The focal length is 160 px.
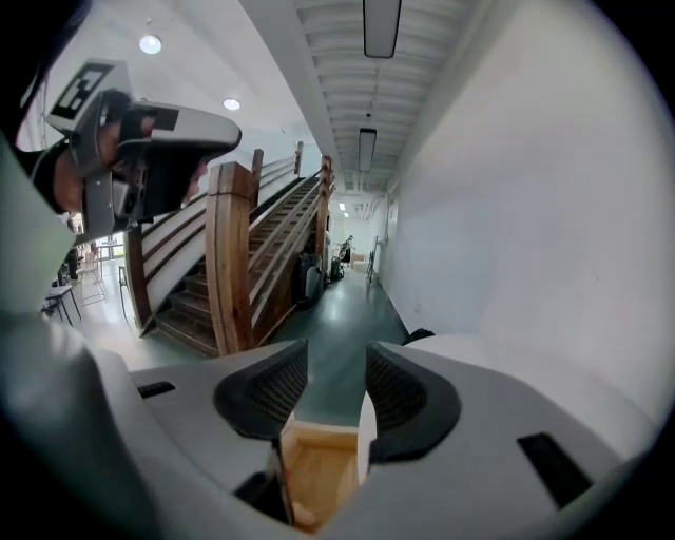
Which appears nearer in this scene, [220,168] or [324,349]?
[220,168]

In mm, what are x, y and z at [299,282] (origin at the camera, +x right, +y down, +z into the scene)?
(-515, 191, 1991)

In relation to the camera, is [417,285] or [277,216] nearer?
[417,285]

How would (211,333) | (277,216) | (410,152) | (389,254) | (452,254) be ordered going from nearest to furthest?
1. (452,254)
2. (211,333)
3. (410,152)
4. (277,216)
5. (389,254)

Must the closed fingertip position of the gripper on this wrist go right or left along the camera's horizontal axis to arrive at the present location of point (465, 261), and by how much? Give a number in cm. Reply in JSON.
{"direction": "right", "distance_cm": 71.6}

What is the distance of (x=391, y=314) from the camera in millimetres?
2217

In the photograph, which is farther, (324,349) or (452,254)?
(324,349)

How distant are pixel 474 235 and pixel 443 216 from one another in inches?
15.50

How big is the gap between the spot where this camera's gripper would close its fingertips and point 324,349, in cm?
155.6

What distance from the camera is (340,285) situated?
337.6 centimetres

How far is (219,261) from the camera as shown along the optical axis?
64.8cm

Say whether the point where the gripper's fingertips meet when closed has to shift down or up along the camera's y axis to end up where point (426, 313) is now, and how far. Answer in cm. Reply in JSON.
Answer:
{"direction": "down", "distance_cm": 32.9}

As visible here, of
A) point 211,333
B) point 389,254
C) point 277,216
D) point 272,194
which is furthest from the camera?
point 272,194

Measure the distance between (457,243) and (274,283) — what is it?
149.8cm

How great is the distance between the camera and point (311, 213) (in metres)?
2.29

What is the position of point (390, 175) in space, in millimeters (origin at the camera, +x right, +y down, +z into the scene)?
(1054, -1882, 2922)

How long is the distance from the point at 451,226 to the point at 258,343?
1.74 m

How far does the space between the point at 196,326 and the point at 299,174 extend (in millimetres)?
4431

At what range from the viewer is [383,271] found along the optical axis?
11.144ft

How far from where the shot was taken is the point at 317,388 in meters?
1.02

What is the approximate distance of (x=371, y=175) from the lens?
10.093 feet

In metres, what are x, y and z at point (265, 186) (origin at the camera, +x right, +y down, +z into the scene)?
(-1.557, -1.707, 2.961)

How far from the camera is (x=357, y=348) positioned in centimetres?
151.4

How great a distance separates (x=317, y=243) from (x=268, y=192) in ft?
5.94

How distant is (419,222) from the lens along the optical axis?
4.958 ft

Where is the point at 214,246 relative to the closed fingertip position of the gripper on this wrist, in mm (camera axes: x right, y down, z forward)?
(-580, -152, 528)

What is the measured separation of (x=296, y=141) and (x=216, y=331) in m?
5.26
